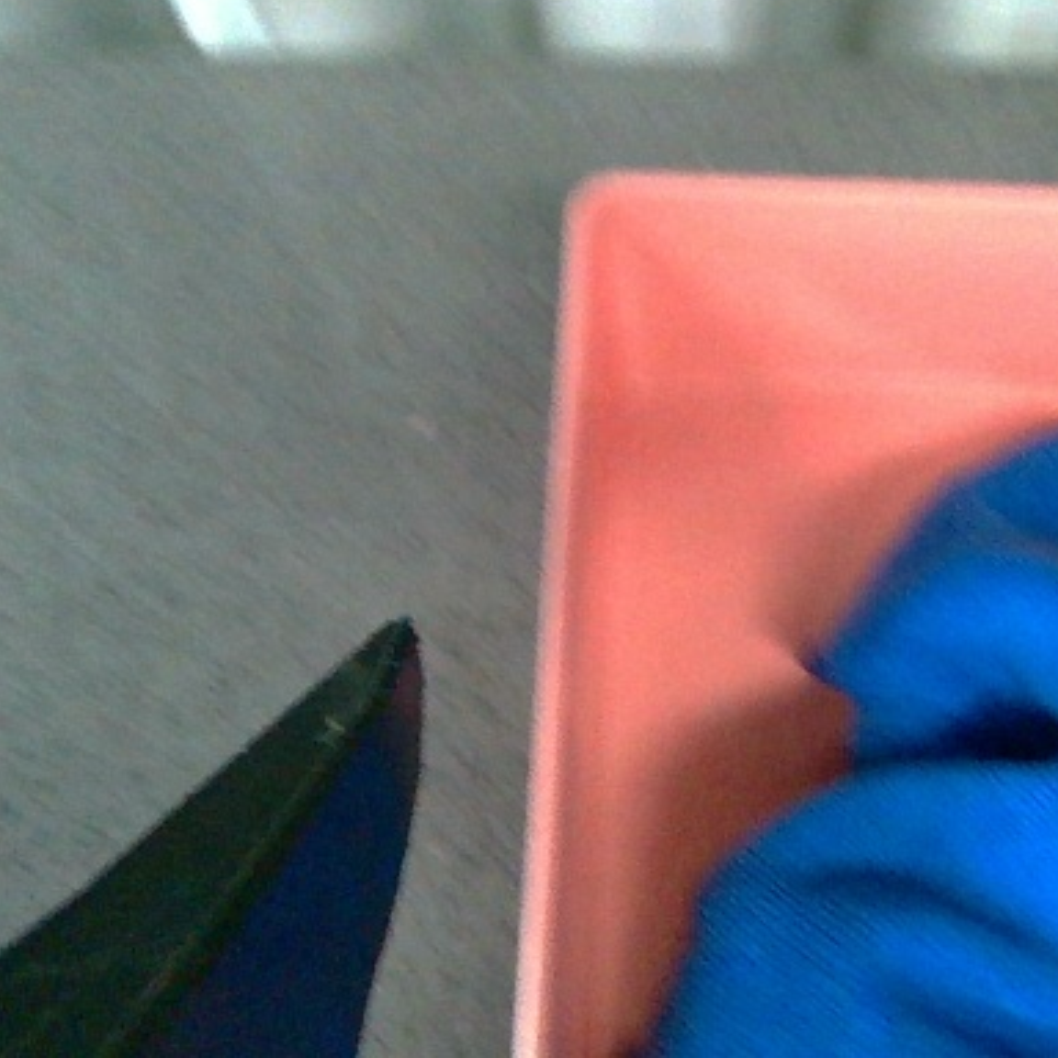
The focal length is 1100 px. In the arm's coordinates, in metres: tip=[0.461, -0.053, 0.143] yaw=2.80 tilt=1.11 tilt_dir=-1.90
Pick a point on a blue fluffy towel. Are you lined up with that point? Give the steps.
Blue fluffy towel: pixel (954, 905)
Spot straight below the gripper: (698, 956)
Gap right in the picture ≈ 0.058 m
Gap up in the picture ≈ 0.008 m
Picture right, in the arm's axes = (cos(yaw), sin(yaw)) = (cos(2.80), sin(2.80)) = (-0.942, 0.335)
Picture up, in the arm's axes = (-sin(yaw), cos(yaw)) = (-0.335, -0.942)
Move = gap right · picture right + gap up · picture up = 0.058 · (-0.942, 0.335) + 0.008 · (-0.335, -0.942) = (-0.057, 0.012) m
Goal = tip + move = (0.461, -0.053) + (-0.057, 0.012) = (0.404, -0.041) m
Distance to move = √((-0.057)² + 0.012²) = 0.058 m
Lined up (within 0.02 m)? 0.058 ≥ 0.02, so no
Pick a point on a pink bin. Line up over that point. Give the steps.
Pink bin: pixel (789, 354)
Spot straight below the gripper: (698, 956)
Gap right in the picture ≈ 0.031 m
Gap up in the picture ≈ 0.186 m
Picture right, in the arm's axes = (cos(yaw), sin(yaw)) = (cos(2.80), sin(2.80)) = (-0.942, 0.335)
Picture up, in the arm's axes = (-sin(yaw), cos(yaw)) = (-0.335, -0.942)
Move = gap right · picture right + gap up · picture up = 0.031 · (-0.942, 0.335) + 0.186 · (-0.335, -0.942) = (-0.092, -0.165) m
Goal = tip + move = (0.461, -0.053) + (-0.092, -0.165) = (0.369, -0.218) m
Distance to move = √((-0.092)² + (-0.165)²) = 0.189 m
Lined up already (within 0.02 m)? 0.189 ≥ 0.02, so no
